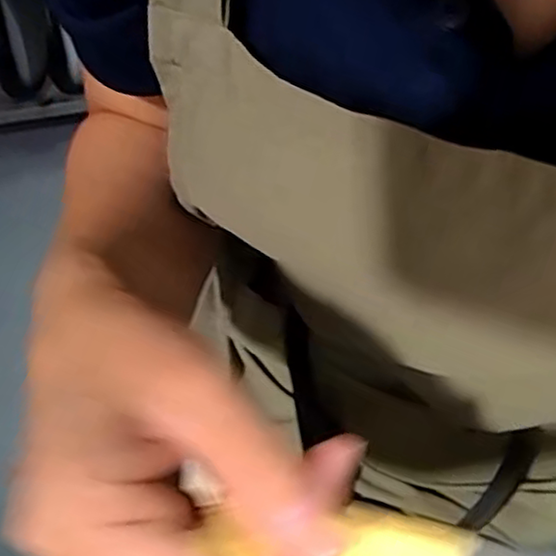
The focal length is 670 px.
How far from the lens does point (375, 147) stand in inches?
7.21

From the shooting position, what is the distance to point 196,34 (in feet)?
0.734

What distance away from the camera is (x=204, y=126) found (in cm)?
23.7

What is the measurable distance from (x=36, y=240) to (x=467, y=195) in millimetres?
1770

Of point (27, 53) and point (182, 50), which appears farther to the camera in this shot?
point (27, 53)

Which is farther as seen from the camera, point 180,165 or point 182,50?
point 180,165

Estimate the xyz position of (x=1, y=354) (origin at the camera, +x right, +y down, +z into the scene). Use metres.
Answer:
(-0.696, 0.203, 1.786)

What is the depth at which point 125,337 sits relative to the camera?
18.1 cm

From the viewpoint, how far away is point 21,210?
5.837ft

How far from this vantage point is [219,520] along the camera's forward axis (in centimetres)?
16.7

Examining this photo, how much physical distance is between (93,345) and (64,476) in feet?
0.123

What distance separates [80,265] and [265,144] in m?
0.071

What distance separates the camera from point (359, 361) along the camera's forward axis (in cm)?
34.5

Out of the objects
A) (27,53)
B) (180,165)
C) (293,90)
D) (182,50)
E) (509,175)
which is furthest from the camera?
(27,53)

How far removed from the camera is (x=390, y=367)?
1.071ft

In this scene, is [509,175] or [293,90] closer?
[509,175]

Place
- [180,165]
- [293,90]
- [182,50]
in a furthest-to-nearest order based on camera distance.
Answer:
[180,165] > [182,50] > [293,90]

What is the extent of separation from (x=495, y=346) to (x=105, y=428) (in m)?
0.131

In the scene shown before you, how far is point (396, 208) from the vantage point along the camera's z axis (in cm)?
18.9

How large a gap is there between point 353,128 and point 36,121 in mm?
1798

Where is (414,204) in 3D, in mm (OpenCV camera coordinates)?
(39, -20, 185)

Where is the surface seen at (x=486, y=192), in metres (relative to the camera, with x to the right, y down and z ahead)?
(0.056, -0.022, 0.172)
